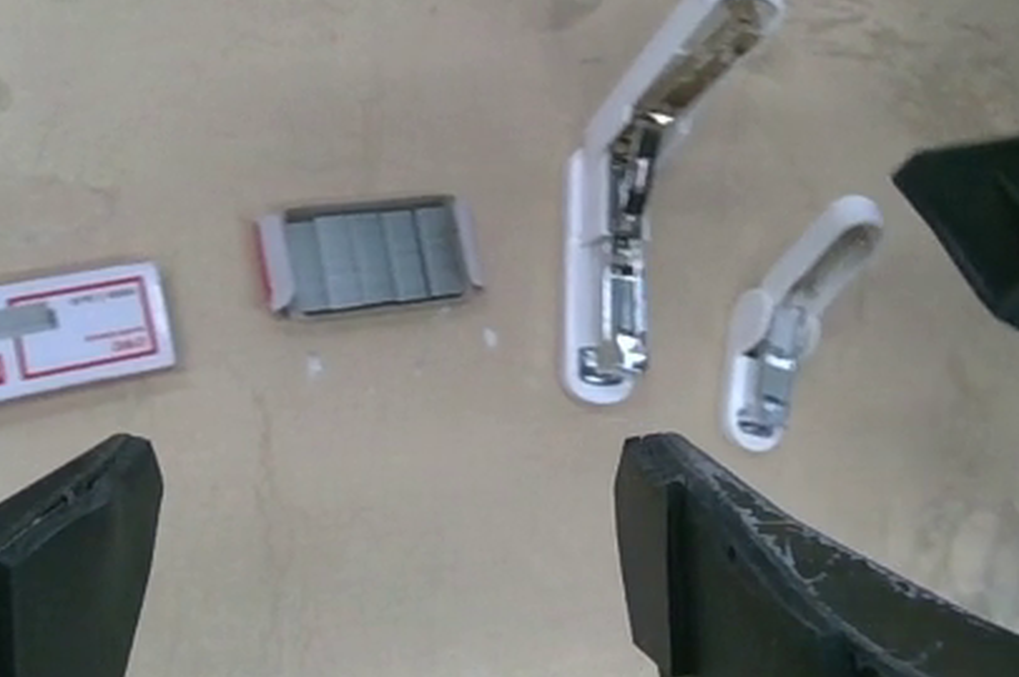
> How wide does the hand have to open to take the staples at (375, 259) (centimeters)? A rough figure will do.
approx. 4 cm
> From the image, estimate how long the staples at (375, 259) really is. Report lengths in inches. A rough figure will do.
approx. 3 in
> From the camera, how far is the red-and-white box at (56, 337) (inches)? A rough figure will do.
approx. 14 in
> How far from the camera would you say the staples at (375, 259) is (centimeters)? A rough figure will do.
approx. 40 cm
